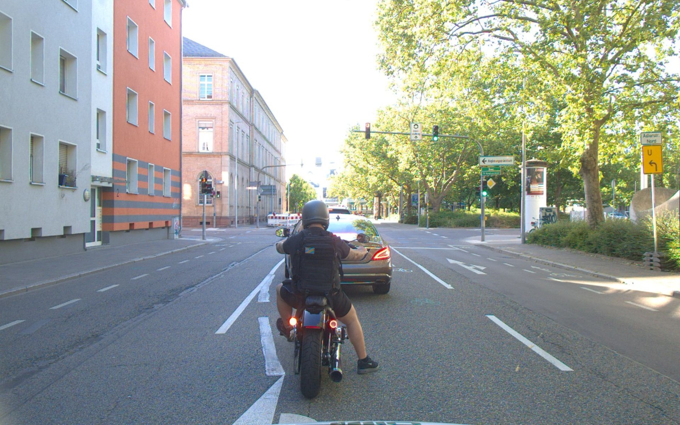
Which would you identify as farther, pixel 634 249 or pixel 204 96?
pixel 204 96

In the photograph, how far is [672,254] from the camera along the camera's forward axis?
14.7 meters

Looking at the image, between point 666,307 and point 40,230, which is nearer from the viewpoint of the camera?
point 666,307

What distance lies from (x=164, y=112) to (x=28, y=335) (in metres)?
22.4

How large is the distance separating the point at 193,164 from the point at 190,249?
25753mm

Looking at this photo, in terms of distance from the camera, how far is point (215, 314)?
863cm

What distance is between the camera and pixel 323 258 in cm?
485

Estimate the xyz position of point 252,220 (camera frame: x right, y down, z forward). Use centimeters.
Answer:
(-982, 120, 6048)

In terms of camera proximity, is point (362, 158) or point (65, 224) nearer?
point (65, 224)

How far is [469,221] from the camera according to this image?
52706 millimetres

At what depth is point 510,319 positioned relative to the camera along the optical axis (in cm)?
824

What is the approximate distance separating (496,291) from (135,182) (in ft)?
59.2

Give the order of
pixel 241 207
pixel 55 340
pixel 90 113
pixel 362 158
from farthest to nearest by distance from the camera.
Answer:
pixel 362 158 → pixel 241 207 → pixel 90 113 → pixel 55 340

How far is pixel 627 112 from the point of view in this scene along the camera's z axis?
20.8 metres

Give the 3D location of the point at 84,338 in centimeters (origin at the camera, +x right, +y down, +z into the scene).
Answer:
(-326, 154, 712)

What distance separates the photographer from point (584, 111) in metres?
20.5

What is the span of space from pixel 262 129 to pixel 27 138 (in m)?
54.7

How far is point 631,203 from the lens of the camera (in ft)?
60.2

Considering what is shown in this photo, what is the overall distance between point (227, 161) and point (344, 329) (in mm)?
44828

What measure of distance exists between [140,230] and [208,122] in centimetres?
2438

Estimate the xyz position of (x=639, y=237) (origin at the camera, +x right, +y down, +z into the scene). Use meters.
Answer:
(8.60, 0.78, 16.75)

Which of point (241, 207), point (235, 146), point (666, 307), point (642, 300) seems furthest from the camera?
point (241, 207)

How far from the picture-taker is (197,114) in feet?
158
